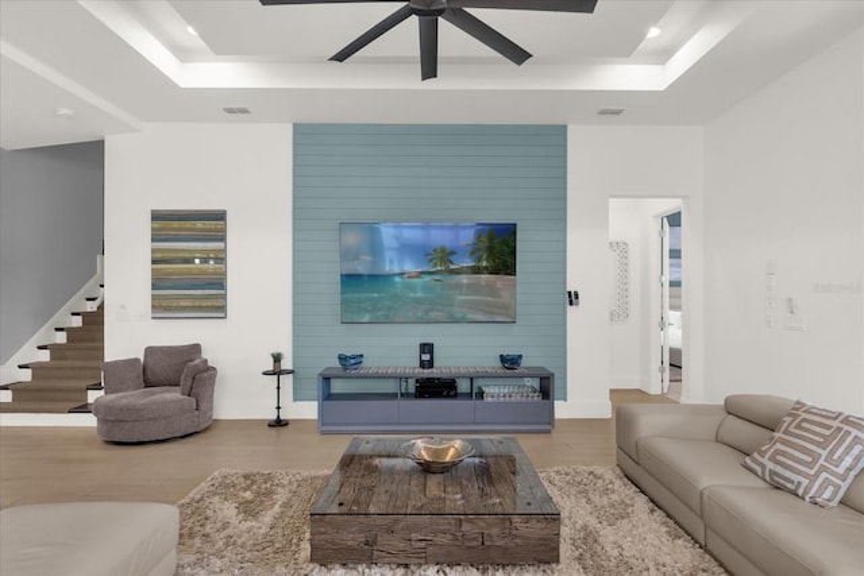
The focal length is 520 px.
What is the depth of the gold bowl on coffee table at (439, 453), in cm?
282.6
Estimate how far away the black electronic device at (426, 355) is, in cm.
504.3
